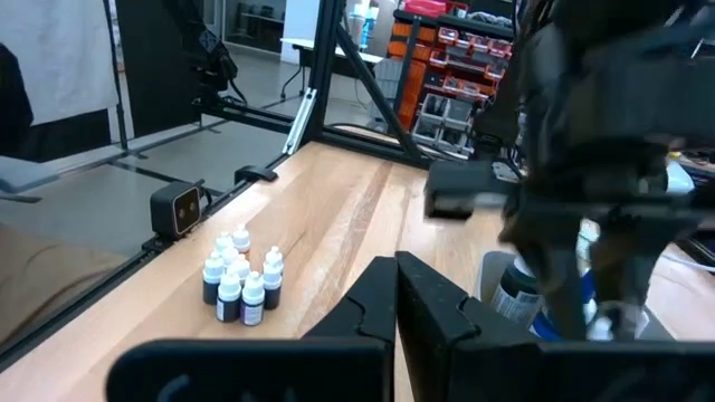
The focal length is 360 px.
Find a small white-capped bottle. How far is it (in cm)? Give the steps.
Location: (254, 294)
Edge pixels: (250, 325), (255, 272)
Apparent size = √((255 - 250)² + (325 - 272)²) = 53 px
Physical size ≈ 4.5 cm
Distance = focal length · physical size / apparent size = 360 · 4.5 / 53 = 30.6 cm
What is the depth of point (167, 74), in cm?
260.1
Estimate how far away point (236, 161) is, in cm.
259.2
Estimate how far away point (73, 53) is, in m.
1.912
